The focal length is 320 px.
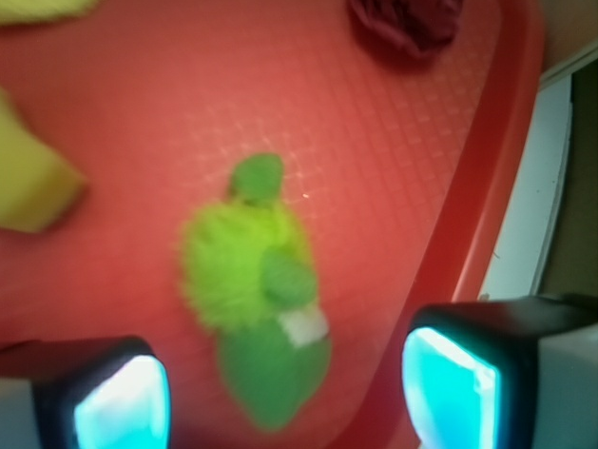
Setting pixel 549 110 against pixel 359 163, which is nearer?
pixel 359 163

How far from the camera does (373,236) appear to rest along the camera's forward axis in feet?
0.411

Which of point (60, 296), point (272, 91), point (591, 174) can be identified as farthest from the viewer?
point (591, 174)

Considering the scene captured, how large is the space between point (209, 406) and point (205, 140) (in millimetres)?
95

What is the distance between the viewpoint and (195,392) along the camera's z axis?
105mm

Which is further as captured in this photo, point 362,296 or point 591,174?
point 591,174

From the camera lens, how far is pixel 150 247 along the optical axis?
0.347 feet

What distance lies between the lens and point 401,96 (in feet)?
0.438

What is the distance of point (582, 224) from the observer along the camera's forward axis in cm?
14.2

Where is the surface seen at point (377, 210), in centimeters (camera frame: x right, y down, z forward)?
(3.2, -0.6, 12.7)

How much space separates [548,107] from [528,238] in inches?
2.75

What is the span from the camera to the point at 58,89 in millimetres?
102

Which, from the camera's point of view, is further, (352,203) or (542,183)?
(542,183)

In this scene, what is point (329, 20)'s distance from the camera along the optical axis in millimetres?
129

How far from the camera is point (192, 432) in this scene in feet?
0.339

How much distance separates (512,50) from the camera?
0.140 metres

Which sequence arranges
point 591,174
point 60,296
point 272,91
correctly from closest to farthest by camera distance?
point 60,296, point 272,91, point 591,174

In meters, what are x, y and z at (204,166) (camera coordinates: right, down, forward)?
(-0.034, -0.021, 0.112)

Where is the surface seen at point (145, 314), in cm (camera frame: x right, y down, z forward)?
(-5.2, 3.1, 10.3)

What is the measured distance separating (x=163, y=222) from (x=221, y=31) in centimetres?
7.7

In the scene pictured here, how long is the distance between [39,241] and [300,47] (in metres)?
0.121

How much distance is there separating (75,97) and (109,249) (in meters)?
0.056

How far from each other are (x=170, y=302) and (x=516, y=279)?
149mm
